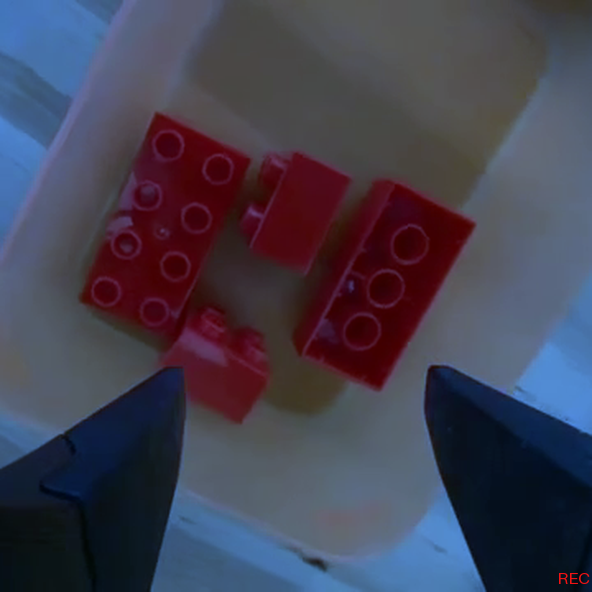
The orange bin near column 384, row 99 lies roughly 12 centimetres from the fingertips.
